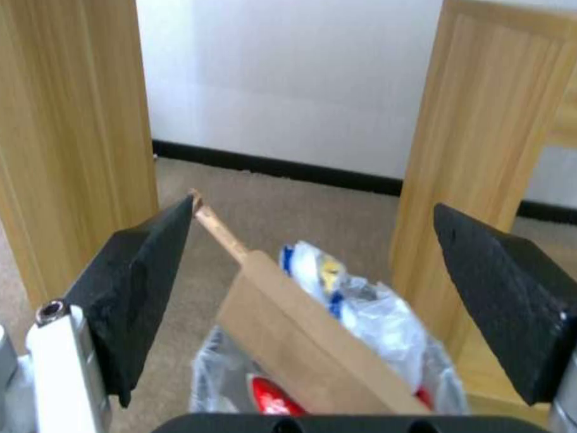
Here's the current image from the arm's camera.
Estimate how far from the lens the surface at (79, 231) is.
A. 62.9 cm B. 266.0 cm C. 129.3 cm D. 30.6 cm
A
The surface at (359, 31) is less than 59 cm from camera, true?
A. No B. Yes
A
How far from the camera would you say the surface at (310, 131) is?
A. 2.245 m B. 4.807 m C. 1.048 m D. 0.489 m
C
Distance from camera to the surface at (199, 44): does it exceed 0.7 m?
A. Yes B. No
A
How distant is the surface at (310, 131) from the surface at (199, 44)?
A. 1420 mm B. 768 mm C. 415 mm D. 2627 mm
C
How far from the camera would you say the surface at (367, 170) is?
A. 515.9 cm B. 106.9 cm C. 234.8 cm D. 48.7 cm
B
